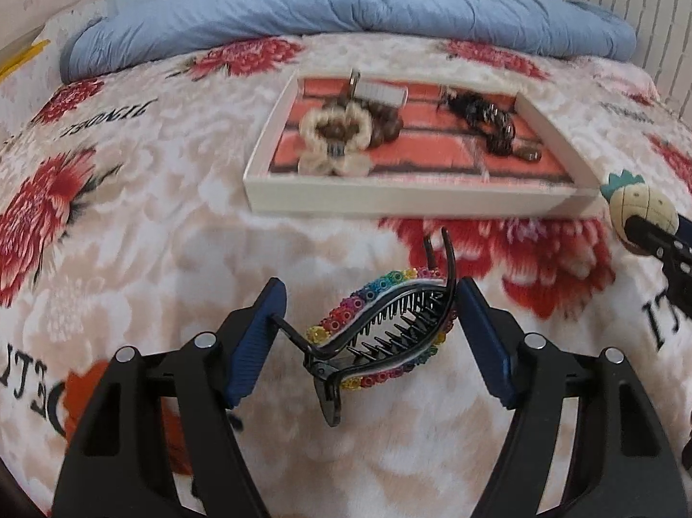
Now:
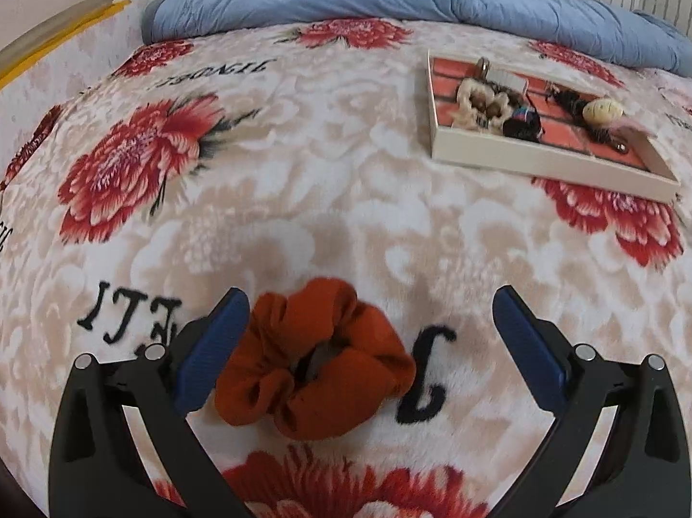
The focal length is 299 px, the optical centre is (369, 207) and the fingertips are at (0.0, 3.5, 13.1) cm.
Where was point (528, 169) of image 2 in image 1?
[375, 209]
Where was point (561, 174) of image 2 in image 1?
[421, 210]
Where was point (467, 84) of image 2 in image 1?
[311, 114]
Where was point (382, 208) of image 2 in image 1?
[183, 279]
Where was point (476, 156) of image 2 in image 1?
[302, 203]
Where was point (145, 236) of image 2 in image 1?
[29, 303]
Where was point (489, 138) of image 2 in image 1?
[308, 183]
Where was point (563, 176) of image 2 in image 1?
[426, 211]
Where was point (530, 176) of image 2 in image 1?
[379, 217]
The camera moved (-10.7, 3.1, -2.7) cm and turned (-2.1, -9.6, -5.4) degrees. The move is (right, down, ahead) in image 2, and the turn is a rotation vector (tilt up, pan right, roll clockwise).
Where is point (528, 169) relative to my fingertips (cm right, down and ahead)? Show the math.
In image 1: (375, 209)
Lens distortion: too large to triangulate
Depth ≈ 24.5 cm
Right of the camera ≈ 14.7 cm
Down from the camera ≈ -3.5 cm
From the fingertips = (right, down, depth) - fingertips = (14.7, -3.5, 24.5) - (0.0, 3.5, 13.1) = (14.7, -7.0, 11.4) cm
Between the fingers? no
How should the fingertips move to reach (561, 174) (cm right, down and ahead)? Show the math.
In image 1: (421, 210)
Lens distortion: too large to triangulate
Depth ≈ 24.1 cm
Right of the camera ≈ 18.3 cm
Down from the camera ≈ -3.1 cm
From the fingertips = (right, down, depth) - fingertips = (18.3, -3.1, 24.1) - (0.0, 3.5, 13.1) = (18.3, -6.6, 11.0) cm
Between the fingers? no
